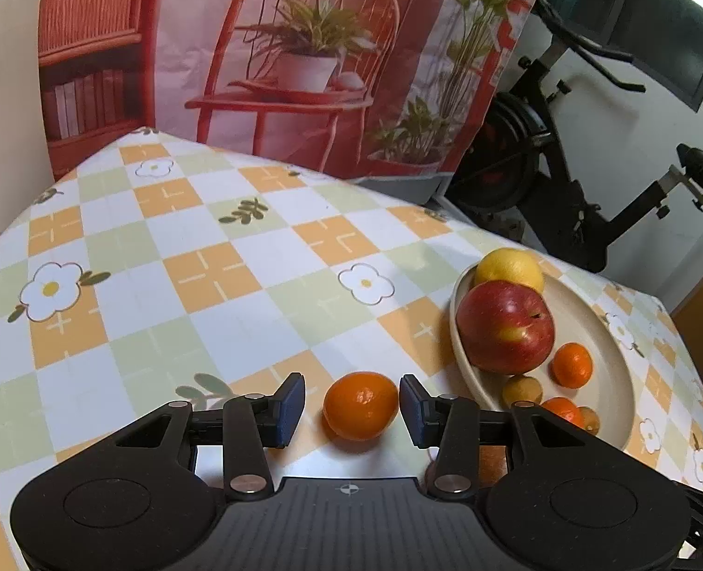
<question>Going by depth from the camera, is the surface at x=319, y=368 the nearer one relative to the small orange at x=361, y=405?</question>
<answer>no</answer>
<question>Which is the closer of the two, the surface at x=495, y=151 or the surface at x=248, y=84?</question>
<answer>the surface at x=248, y=84</answer>
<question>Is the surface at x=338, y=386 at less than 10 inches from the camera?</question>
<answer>yes</answer>
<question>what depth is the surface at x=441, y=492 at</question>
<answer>2.2 inches</answer>
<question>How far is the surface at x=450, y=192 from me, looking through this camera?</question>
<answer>53.2 inches</answer>
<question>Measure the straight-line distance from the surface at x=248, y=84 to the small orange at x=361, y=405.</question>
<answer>25.6 inches</answer>
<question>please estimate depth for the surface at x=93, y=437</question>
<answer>5.0 inches</answer>
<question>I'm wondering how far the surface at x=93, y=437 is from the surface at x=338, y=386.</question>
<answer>5.2 inches</answer>
